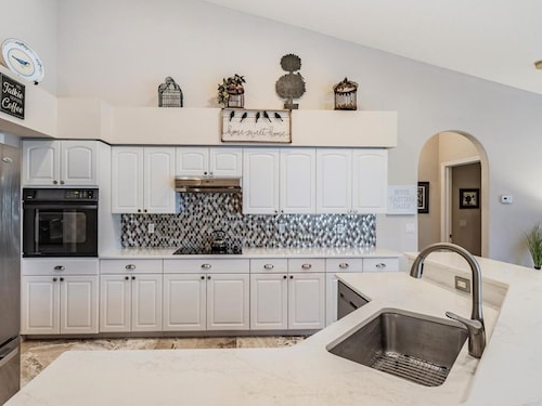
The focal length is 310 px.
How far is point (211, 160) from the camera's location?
338 cm

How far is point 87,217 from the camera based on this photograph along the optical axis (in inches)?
118

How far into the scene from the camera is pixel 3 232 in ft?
5.05

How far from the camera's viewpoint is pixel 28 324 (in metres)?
2.89

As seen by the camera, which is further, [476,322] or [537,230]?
[537,230]

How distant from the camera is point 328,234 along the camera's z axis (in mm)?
3802

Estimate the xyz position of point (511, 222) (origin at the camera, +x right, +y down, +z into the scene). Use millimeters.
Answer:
(2955, 247, 4037)

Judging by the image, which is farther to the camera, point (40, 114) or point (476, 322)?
point (40, 114)

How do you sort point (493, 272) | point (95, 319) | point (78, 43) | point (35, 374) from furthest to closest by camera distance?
point (78, 43), point (95, 319), point (35, 374), point (493, 272)

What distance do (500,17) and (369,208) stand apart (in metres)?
2.09

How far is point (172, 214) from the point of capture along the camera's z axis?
3619 millimetres

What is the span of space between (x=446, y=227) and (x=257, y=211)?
3.79 m

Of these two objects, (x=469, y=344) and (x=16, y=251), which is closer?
(x=469, y=344)

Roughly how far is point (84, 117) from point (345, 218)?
3.10 m

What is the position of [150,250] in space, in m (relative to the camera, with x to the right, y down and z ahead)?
(-1.38, 0.54, 3.37)

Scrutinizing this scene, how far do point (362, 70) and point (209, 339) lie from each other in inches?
141

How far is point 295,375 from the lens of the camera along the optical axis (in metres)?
0.92

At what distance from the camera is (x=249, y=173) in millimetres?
3431

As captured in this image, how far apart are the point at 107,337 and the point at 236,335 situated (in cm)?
134

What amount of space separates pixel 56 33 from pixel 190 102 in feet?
5.70

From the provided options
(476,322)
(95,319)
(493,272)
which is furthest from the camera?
(95,319)

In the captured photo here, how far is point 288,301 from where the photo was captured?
3.22 metres

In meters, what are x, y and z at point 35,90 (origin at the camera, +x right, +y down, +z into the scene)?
(-2.16, -1.03, 2.69)
